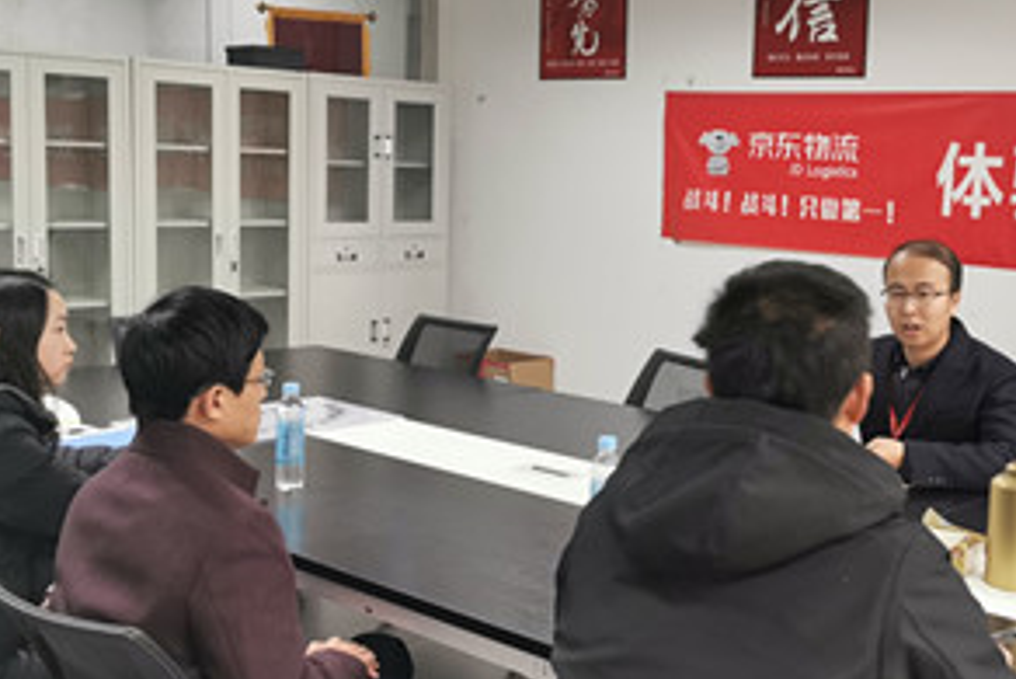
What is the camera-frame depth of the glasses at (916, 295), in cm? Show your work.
Edge pixels: (884, 296), (948, 296)
Actual span parallel to the image plane ≈ 15.2 cm
Span in the image = 948 − 884 = 64 px
Focal length ≈ 1360 px
Depth = focal length × actual span ÷ span in the image = 1360 × 15.2 ÷ 64 = 323.0 cm
